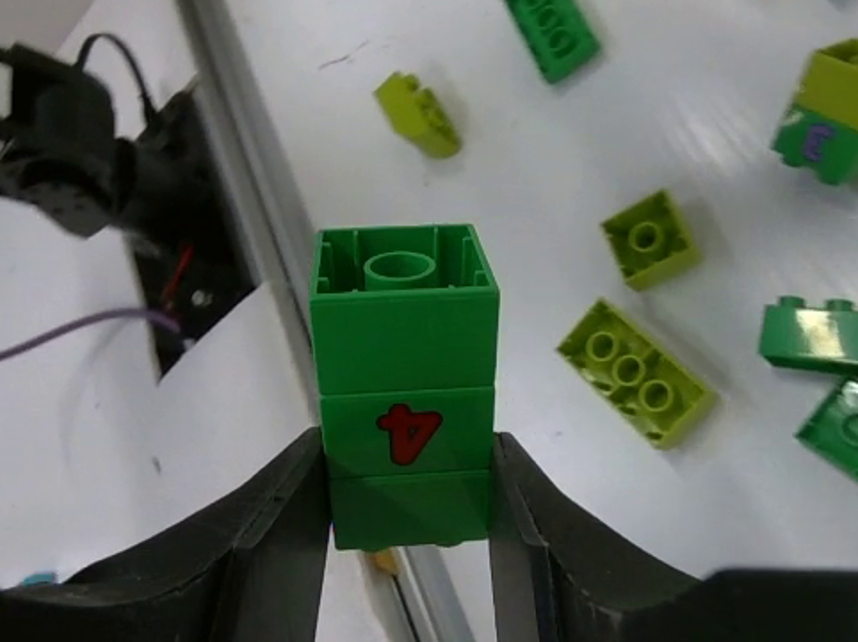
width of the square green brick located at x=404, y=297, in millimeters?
Just about 31 millimeters.
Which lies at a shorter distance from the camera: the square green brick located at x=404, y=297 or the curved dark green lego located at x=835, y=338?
the square green brick
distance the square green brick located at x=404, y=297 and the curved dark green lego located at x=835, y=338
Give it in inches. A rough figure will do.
Roughly 8 inches.
